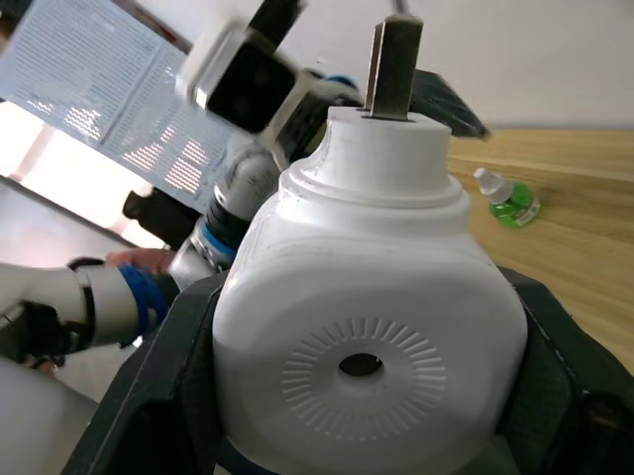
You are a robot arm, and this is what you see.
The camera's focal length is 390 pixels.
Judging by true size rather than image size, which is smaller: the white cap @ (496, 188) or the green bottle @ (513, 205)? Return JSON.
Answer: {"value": "white cap"}
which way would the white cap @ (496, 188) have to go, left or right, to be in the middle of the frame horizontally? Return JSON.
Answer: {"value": "left"}
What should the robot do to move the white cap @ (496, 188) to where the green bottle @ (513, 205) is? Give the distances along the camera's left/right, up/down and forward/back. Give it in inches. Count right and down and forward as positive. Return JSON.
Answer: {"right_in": 0.8, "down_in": 0.7, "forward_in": 0.2}
